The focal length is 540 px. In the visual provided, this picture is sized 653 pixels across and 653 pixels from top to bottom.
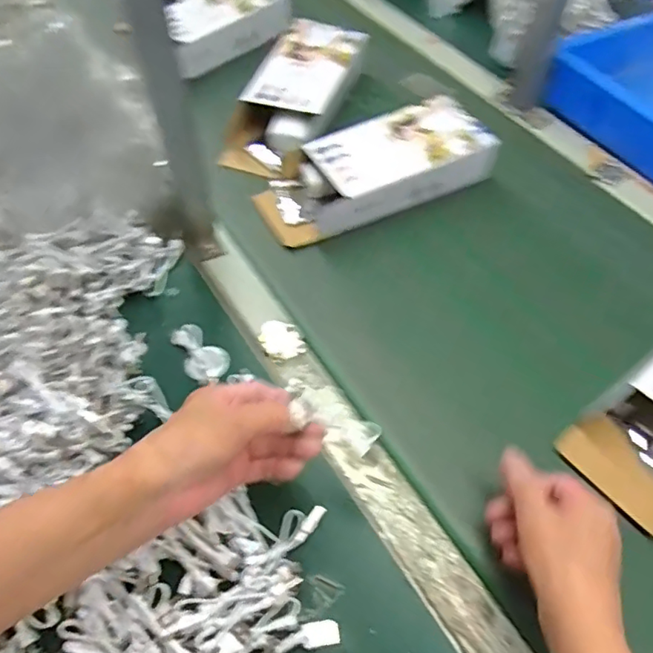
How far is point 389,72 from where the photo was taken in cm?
74.3

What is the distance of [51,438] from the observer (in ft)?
1.218

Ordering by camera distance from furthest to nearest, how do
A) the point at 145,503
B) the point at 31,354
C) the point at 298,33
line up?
the point at 298,33 → the point at 31,354 → the point at 145,503

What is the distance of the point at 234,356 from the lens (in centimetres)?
49.4

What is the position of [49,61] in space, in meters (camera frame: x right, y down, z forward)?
(-0.245, -0.234, 0.482)

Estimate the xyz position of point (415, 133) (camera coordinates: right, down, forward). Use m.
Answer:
(0.098, -0.212, 0.596)

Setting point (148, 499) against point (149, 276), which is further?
point (149, 276)

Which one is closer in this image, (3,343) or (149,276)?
(3,343)

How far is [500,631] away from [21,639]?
1.051ft

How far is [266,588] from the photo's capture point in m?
0.373

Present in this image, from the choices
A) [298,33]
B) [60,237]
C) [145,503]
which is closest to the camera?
[145,503]

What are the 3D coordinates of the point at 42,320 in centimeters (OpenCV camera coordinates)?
(-22.3, -0.4, 42.8)

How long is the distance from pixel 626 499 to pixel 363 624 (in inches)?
8.82

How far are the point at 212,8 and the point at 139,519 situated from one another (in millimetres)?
710

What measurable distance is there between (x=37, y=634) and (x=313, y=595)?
0.185 m

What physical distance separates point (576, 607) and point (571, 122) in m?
0.574

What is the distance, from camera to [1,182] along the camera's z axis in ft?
1.617

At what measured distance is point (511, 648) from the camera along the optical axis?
1.199ft

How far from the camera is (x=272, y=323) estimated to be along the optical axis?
513 millimetres

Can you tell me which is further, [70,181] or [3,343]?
[70,181]

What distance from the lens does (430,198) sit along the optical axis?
0.614 meters

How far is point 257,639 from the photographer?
0.357m

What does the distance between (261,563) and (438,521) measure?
0.447 ft
